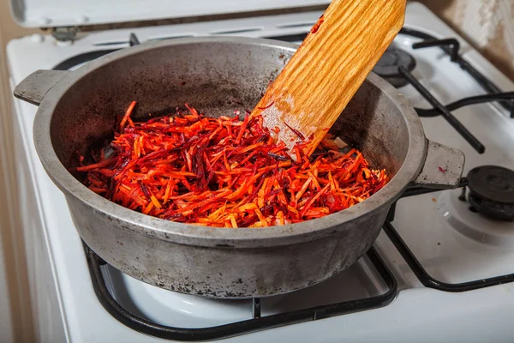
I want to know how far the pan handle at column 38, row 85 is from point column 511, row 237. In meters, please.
Roughly 0.400 m
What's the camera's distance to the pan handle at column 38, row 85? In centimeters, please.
Roughly 68.6 cm
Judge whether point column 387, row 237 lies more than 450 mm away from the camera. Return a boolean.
True
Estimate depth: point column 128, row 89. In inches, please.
Roughly 29.8 in
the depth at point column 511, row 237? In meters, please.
Roughly 0.741 m
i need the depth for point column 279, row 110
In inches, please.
Roughly 28.5 in
